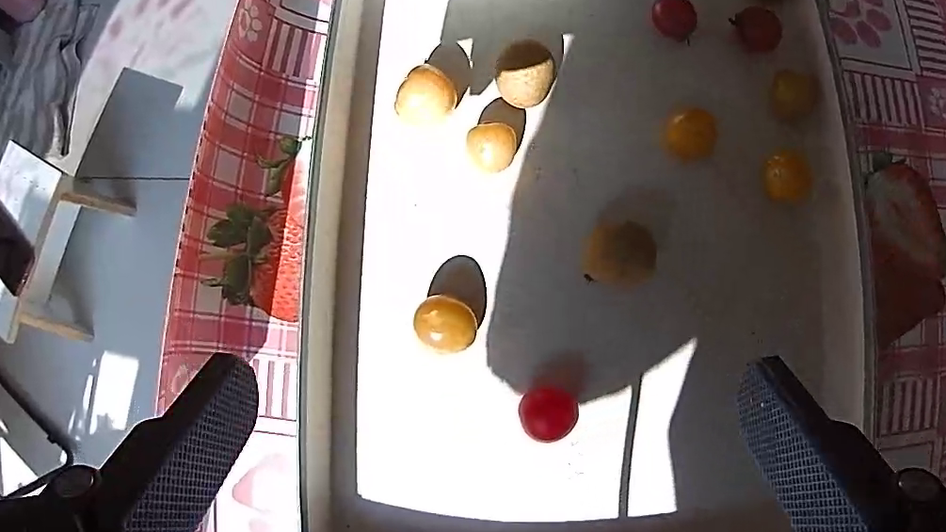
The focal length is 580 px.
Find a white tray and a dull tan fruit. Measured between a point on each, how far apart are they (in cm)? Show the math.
White tray: pixel (328, 208), depth: about 22.3 cm
Dull tan fruit: pixel (619, 251), depth: about 20.5 cm
Difference in the image plane: about 11.1 cm
Depth difference = 22.3 - 20.5 = 1.8 cm
Total distance = sqrt(difference in the image plane^2 + depth difference^2) = sqrt(11.1^2 + 1.8^2) = 11.2 cm
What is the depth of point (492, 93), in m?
0.24
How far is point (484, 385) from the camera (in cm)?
21.5
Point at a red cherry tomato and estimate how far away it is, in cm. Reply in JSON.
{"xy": [548, 414], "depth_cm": 19.5}
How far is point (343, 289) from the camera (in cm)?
22.8
